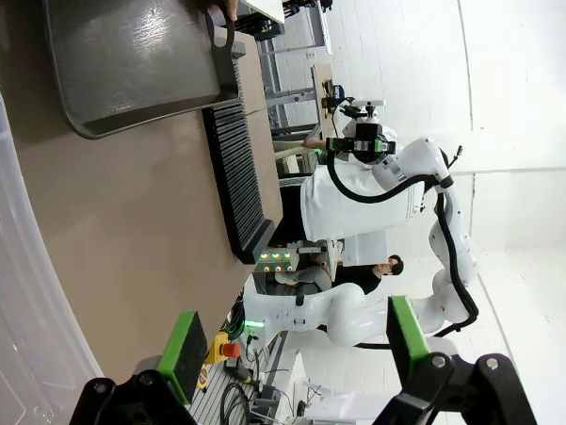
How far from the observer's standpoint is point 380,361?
332.8 centimetres

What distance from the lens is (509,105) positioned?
3626 millimetres

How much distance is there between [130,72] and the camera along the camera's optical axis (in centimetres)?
37.9

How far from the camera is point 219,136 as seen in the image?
2.170 feet

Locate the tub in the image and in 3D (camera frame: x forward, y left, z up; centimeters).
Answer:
(10, 295), at (21.1, 22.4, -6.8)

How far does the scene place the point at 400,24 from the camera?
3596 millimetres

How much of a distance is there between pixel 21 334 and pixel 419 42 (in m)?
4.49

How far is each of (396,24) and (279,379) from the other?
403.2 centimetres

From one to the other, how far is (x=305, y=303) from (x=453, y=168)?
393.4 centimetres

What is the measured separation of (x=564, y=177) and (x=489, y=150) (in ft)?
4.58

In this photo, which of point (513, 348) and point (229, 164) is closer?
point (229, 164)

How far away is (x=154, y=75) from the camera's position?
0.43 metres

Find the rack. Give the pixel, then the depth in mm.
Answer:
(234, 171), 717 mm

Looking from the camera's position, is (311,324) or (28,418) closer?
(28,418)

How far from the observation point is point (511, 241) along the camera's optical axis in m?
4.33

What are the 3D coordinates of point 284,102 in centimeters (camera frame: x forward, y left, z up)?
(247.0, -1.4, 82.4)

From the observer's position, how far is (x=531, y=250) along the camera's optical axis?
13.828 feet

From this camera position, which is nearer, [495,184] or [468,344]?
[468,344]

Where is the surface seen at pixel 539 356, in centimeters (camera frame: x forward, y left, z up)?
(254.1, -259.6, -145.5)

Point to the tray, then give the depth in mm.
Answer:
(134, 60), 384 mm
